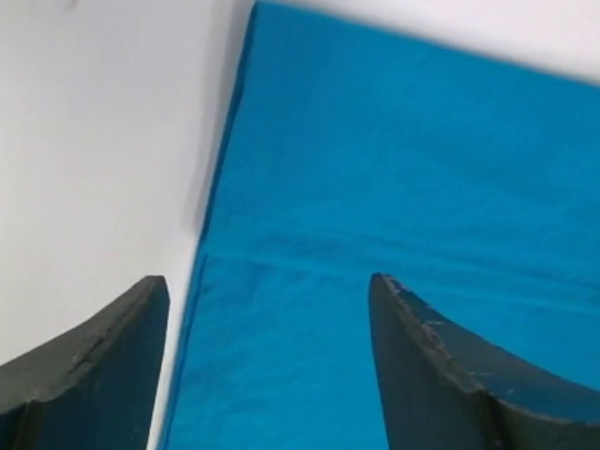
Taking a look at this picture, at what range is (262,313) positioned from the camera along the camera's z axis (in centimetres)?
27.1

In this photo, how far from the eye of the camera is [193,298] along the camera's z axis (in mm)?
262

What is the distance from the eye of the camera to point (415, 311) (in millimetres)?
118

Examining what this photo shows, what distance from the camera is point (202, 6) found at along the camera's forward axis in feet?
0.73

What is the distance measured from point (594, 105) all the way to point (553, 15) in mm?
47

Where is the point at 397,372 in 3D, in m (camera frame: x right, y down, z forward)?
(0.020, 0.031, 0.122)

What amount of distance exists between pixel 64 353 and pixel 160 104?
15.6cm

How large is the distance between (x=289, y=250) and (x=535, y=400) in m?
0.19

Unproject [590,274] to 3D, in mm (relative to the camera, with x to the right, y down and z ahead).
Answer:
(149, 26, 304)

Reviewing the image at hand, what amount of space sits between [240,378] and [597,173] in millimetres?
198

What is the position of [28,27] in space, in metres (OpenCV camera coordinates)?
(-0.102, -0.074, 0.211)

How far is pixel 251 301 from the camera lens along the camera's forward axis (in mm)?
268

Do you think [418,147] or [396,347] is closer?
[396,347]

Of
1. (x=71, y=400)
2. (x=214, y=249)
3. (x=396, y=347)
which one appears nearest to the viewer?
(x=71, y=400)

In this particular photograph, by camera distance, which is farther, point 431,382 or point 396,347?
point 396,347

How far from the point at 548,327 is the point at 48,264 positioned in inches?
9.91

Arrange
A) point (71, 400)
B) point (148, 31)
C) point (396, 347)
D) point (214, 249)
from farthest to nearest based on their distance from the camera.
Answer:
point (214, 249) → point (148, 31) → point (396, 347) → point (71, 400)

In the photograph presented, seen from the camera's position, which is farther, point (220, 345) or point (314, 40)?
point (220, 345)

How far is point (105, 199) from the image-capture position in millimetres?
239

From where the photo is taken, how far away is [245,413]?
0.29 m

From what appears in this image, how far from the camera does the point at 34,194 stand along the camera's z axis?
0.23m

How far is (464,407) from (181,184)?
184mm

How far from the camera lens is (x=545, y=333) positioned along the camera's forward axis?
12.29 inches
